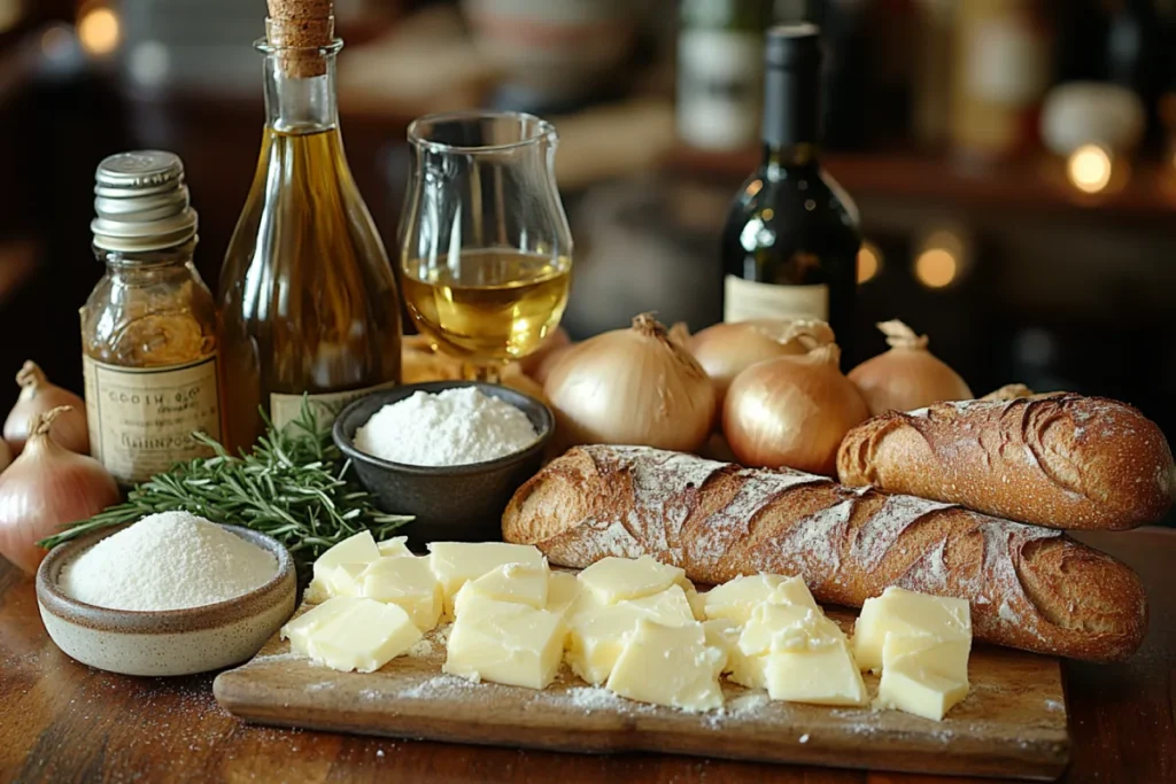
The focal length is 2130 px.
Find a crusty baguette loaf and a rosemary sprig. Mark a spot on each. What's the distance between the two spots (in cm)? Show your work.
Crusty baguette loaf: at (832, 545), depth ≈ 107.4 cm
Rosemary sprig: at (262, 491), depth ≈ 113.0 cm
Gap in the image plane ≈ 29.6 cm
Depth gap = 113.0 - 107.4 = 5.6 cm
Total distance = √(gap in the image plane² + depth gap²) = √(29.6² + 5.6²) = 30.1 cm
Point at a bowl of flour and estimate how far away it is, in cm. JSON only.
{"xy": [165, 595], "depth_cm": 102.7}
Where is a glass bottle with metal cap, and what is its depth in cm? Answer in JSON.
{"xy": [147, 323], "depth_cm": 115.0}
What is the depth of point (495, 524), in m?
1.151
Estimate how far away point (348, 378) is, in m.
1.201
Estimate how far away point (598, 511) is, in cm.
110.5
